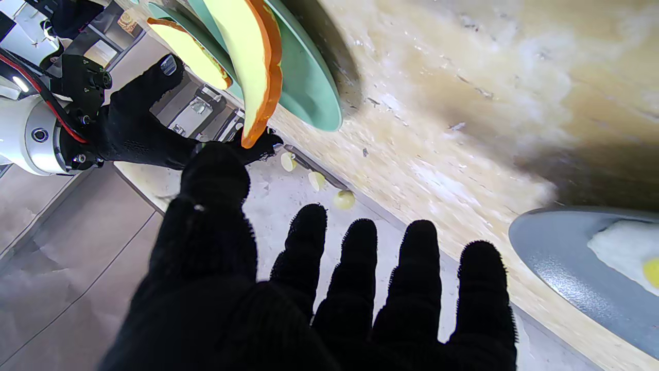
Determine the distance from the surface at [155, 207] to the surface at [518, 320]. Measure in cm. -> 78.8 cm
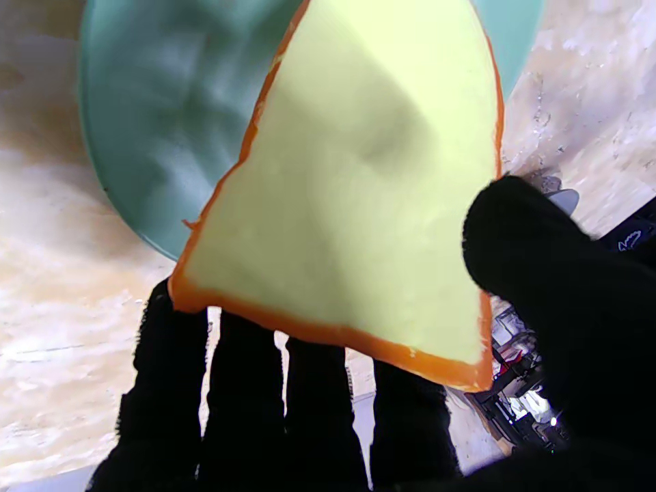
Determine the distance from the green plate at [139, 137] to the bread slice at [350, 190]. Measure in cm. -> 6.8 cm
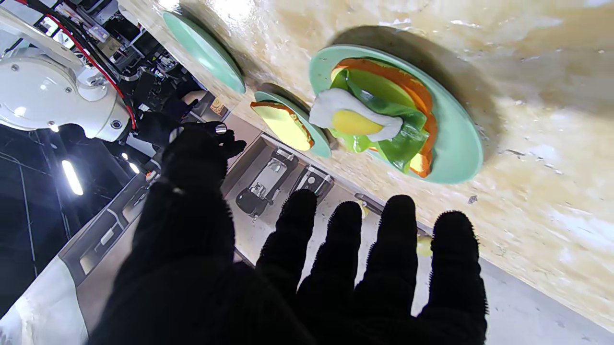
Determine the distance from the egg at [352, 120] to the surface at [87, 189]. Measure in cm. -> 477.0 cm
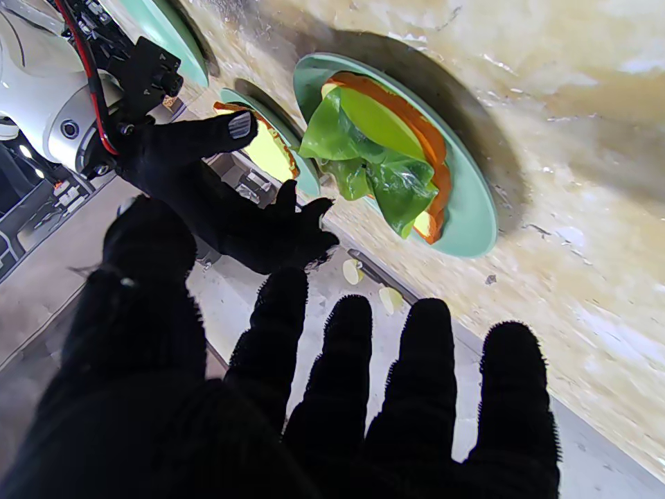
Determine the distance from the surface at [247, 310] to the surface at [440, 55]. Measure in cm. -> 61.0 cm
